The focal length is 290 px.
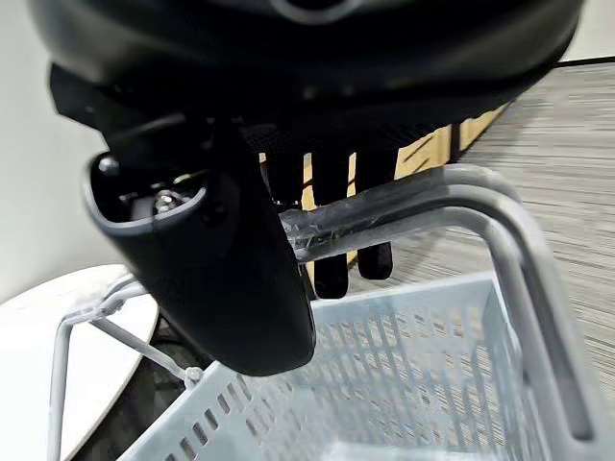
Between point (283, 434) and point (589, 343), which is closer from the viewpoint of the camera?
point (283, 434)

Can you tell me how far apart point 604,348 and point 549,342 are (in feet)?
3.100

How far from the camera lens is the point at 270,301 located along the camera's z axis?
0.067 m

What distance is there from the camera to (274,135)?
2.51 inches

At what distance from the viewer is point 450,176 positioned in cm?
7.6

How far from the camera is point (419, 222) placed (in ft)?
0.260

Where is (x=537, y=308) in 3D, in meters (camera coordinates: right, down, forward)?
(0.052, 0.015, 0.065)

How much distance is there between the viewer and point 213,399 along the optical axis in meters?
0.264

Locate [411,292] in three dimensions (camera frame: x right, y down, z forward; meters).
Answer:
(0.092, 0.046, 0.253)

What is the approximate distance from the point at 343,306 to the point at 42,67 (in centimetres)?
112.1

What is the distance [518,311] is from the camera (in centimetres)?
6.8

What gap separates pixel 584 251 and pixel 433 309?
1046 mm

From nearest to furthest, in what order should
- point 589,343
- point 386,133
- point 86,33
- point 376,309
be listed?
point 86,33 → point 386,133 → point 376,309 → point 589,343

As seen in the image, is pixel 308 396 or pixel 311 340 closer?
pixel 311 340

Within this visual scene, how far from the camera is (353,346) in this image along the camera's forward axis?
322 mm

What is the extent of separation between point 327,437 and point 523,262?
1.211ft

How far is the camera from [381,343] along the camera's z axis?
298 mm

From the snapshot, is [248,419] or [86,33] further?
[248,419]

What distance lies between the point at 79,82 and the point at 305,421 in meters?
0.377

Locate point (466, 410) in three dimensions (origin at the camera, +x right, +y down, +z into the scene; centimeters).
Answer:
(16.5, 17.6, 29.8)

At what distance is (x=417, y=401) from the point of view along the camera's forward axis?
0.297 m

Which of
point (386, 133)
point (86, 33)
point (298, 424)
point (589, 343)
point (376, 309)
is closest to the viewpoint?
point (86, 33)

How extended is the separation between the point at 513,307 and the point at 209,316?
2.81 inches
